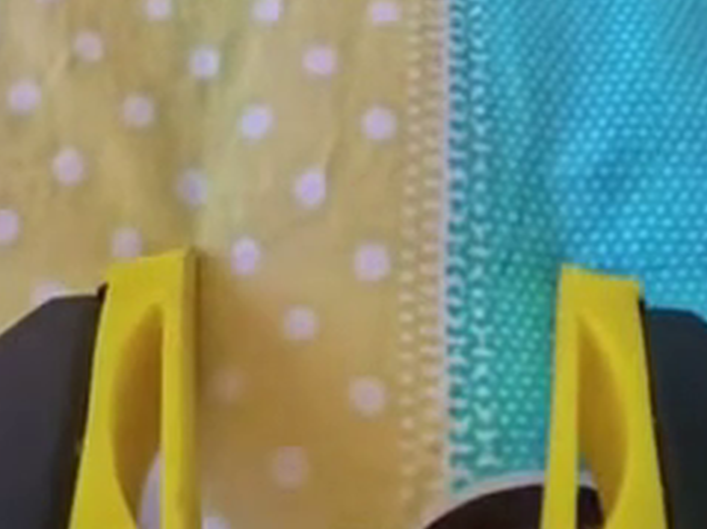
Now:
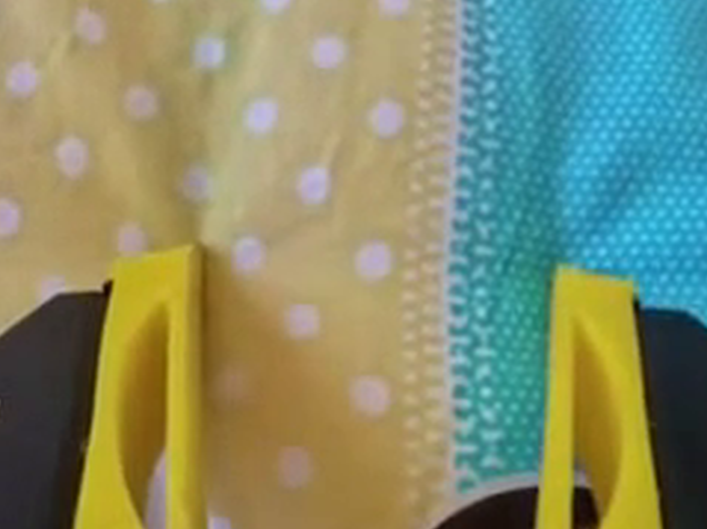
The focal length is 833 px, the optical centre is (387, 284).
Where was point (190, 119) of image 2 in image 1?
[186, 127]
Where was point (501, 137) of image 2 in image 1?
[486, 139]
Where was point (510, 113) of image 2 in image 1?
[496, 116]
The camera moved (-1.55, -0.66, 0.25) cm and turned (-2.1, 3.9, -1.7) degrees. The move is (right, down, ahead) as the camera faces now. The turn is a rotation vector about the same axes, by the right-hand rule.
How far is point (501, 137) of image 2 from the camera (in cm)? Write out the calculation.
Same point in image 1: (486, 139)
Lens distortion: small
With the camera's turn undone = (486, 139) rotated by (2.1, -3.9, 1.7) degrees = (434, 110)
Disparity in x = 434 - 501 = -67 px
Pixels from centre = 434 - 387 = 47 px
Depth = (focal length * move right - pixels from centre * move ahead) / disparity = (833 * (-1.55) - 47 * 0.25) / (-67) = (-1291.15 - 11.75) / (-67) = -1302.9 / (-67) = 19.4 cm
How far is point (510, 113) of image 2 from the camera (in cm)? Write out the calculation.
Same point in image 1: (496, 116)
Lens distortion: small
With the camera's turn undone = (496, 116) rotated by (2.1, -3.9, 1.7) degrees = (445, 88)
Disparity in x = 445 - 510 = -65 px
Pixels from centre = 445 - 387 = 58 px
Depth = (focal length * move right - pixels from centre * move ahead) / disparity = (833 * (-1.55) - 58 * 0.25) / (-65) = (-1291.15 - 14.5) / (-65) = -1305.65 / (-65) = 20.1 cm
